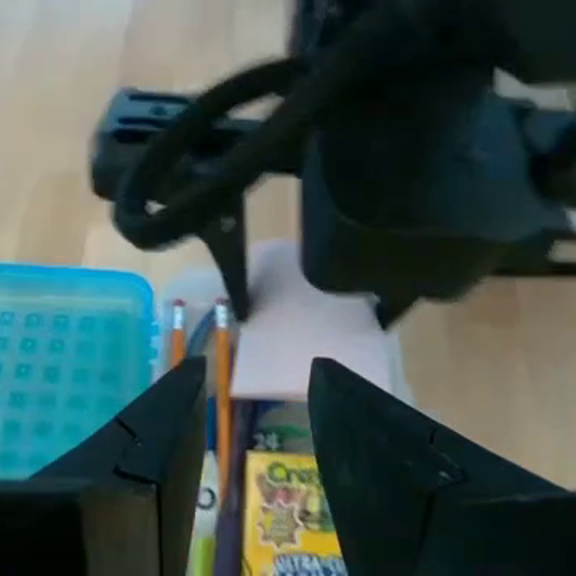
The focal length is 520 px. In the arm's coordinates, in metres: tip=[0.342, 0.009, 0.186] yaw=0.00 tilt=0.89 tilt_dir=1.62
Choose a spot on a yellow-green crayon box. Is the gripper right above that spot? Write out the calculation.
Yellow-green crayon box: pixel (292, 544)
Going straight down, the gripper lands at: (254, 504)
Gap right in the image ≈ 0.016 m
Gap up in the image ≈ -0.017 m
Image right, in the arm's axes = (cos(yaw), sin(yaw)) = (cos(0.00), sin(0.00)) = (1.000, 0.000)
Image up, in the arm's axes = (-sin(yaw), cos(yaw)) = (0.000, 1.000)
Move = gap right * image right + gap up * image up = 0.016 * (1.000, 0.000) + (-0.017) * (0.000, 1.000) = (0.016, -0.017) m
Target = tip + move = (0.342, 0.009) + (0.016, -0.017) = (0.358, -0.008) m
Length of the move = sqrt(0.016^2 + (-0.017)^2) = 0.023 m
Lined up (within 0.02 m)? 0.023 >= 0.02, so no
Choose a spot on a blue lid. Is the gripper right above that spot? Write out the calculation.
Blue lid: pixel (24, 359)
Going straight down, the gripper lands at: (254, 504)
Gap right in the image ≈ -0.135 m
Gap up in the image ≈ 0.087 m
Image right, in the arm's axes = (cos(yaw), sin(yaw)) = (cos(0.00), sin(0.00)) = (1.000, 0.000)
Image up, in the arm's axes = (-sin(yaw), cos(yaw)) = (0.000, 1.000)
Move = gap right * image right + gap up * image up = -0.135 * (1.000, 0.000) + 0.087 * (0.000, 1.000) = (-0.135, 0.087) m
Target = tip + move = (0.342, 0.009) + (-0.135, 0.087) = (0.207, 0.096) m
Length of the move = sqrt((-0.135)^2 + 0.087^2) = 0.161 m
Lined up (within 0.02 m)? 0.161 >= 0.02, so no
